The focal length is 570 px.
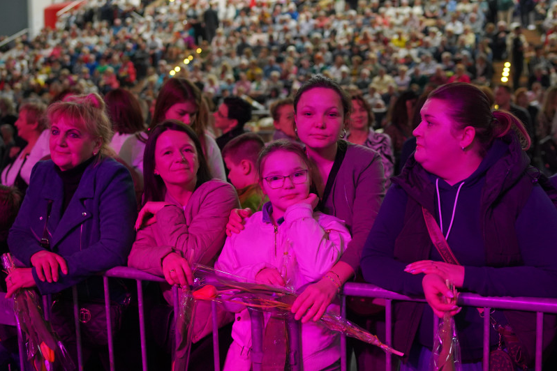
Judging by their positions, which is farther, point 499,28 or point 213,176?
point 499,28

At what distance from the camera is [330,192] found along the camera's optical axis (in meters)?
2.17

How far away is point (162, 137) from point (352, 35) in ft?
51.4

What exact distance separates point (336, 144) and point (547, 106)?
4.45m

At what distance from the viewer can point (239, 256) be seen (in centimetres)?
209

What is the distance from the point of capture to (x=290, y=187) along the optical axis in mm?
2013

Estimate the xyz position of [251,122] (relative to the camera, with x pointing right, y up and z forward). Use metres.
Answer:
(-0.52, 1.23, 11.06)

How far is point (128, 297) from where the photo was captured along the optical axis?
235cm

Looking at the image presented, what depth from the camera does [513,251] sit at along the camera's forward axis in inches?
65.4

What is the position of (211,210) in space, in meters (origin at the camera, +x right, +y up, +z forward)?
(-0.27, -0.10, 2.30)

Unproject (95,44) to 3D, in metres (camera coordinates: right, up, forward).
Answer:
(-6.96, 5.38, 21.93)

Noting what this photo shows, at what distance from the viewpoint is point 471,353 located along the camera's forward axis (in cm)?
174

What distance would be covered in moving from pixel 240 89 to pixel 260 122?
13.2 feet

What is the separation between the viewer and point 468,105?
1.69 meters

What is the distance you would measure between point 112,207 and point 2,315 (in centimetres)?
66

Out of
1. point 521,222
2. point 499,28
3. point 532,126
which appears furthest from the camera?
point 499,28

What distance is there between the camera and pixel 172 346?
197 centimetres

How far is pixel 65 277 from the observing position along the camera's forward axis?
7.39 ft

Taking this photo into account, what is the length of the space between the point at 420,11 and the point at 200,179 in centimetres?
1691

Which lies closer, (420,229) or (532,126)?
(420,229)

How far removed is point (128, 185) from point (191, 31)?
766 inches

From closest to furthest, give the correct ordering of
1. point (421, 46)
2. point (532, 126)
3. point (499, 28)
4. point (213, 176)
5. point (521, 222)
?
point (521, 222) → point (213, 176) → point (532, 126) → point (499, 28) → point (421, 46)

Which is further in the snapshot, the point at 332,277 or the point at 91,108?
the point at 91,108
